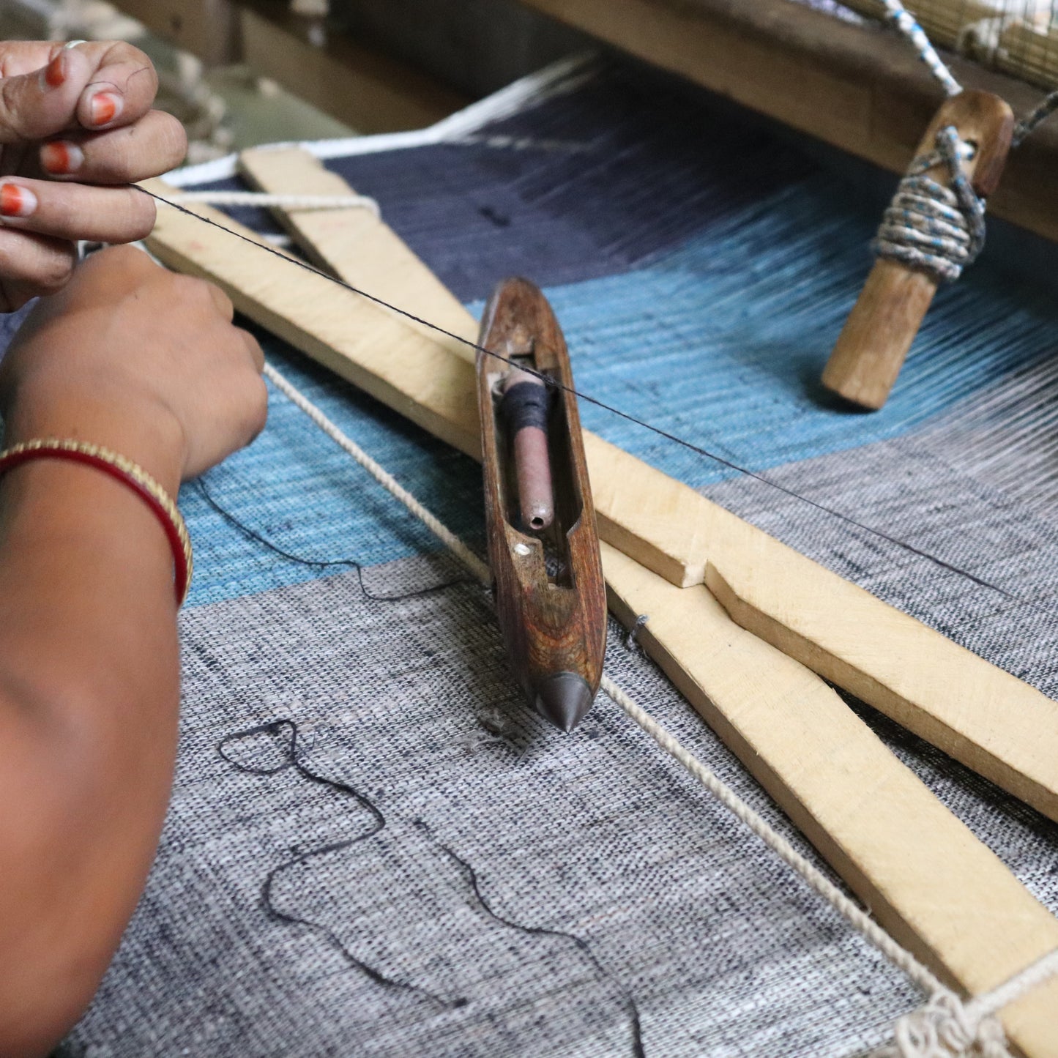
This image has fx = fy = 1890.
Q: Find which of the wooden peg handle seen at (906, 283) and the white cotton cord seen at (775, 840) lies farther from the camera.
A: wooden peg handle
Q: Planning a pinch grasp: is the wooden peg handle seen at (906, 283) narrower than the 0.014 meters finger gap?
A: No.
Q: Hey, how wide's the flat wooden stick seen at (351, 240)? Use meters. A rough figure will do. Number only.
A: 0.03
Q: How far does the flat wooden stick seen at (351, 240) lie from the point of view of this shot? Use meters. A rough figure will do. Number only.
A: 0.85
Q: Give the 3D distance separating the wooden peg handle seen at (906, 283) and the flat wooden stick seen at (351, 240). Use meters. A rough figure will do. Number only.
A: 0.25
